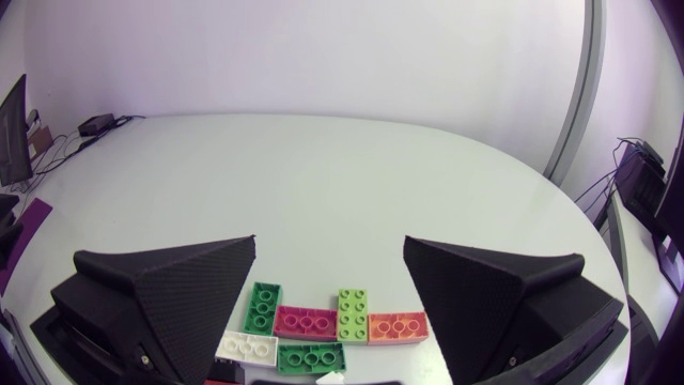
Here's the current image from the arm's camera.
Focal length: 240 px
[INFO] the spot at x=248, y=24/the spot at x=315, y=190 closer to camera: The spot at x=315, y=190
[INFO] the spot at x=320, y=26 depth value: 0.565 metres
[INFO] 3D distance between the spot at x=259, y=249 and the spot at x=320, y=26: 0.574 metres
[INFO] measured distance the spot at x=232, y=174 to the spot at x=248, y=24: 0.454 metres
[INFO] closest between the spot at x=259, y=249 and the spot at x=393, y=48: The spot at x=259, y=249
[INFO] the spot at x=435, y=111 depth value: 0.671 metres
